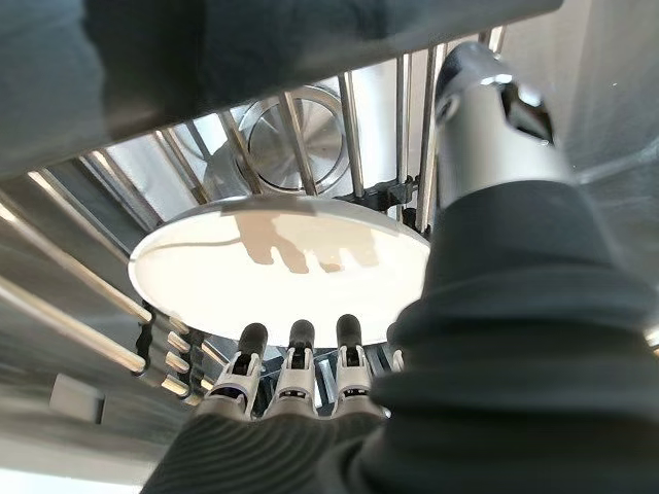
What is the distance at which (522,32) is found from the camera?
0.315 metres

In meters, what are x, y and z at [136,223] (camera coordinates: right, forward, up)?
(-0.114, 0.194, 0.017)

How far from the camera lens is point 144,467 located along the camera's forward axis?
24.5cm

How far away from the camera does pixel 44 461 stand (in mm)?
176

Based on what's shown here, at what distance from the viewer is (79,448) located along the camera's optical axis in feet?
0.642

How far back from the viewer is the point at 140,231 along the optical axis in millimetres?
198

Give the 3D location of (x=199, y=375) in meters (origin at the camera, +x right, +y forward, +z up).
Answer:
(-0.095, 0.243, -0.096)

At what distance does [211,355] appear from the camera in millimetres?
268

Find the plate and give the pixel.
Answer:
[279,257]

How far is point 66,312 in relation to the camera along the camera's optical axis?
0.493ft

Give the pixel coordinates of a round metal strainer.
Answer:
(280,130)

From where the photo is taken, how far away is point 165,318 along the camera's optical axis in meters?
0.220
